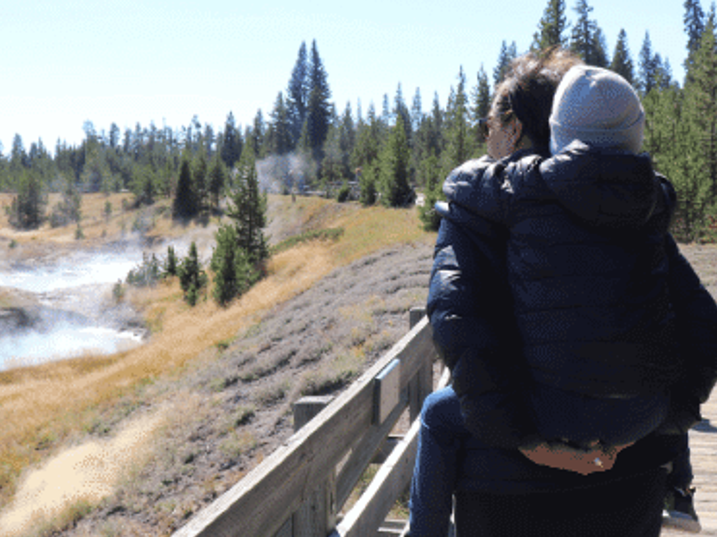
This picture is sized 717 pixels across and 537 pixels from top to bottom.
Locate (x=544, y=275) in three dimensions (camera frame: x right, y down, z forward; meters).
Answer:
(0.46, 0.01, 1.71)

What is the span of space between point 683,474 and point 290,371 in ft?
42.1

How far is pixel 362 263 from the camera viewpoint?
97.5ft

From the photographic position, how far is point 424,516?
220 centimetres

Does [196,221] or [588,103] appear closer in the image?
[588,103]

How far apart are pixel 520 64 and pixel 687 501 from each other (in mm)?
1511

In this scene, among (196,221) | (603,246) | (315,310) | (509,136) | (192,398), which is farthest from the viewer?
(196,221)

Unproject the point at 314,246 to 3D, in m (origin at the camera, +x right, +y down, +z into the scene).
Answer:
(-2.98, -1.54, 44.91)

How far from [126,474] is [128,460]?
3.06 feet

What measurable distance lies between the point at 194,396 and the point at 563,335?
15.3 m

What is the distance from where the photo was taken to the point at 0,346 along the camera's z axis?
4110 cm

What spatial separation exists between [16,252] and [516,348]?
80055 millimetres

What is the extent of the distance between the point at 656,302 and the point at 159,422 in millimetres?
15005

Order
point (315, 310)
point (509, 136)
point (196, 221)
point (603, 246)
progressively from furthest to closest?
point (196, 221) → point (315, 310) → point (509, 136) → point (603, 246)

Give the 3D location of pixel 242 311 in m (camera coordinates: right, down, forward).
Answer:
(-5.06, 1.83, 29.66)

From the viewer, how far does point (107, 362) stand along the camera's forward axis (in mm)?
31563

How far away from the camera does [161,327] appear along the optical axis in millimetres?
40199

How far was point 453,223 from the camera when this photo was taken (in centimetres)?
187

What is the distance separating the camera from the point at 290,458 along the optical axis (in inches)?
108

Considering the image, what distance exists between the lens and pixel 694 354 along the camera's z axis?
6.34 ft

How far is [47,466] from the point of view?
1602 cm

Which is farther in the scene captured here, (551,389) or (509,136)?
(509,136)

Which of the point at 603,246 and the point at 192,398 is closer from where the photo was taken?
the point at 603,246
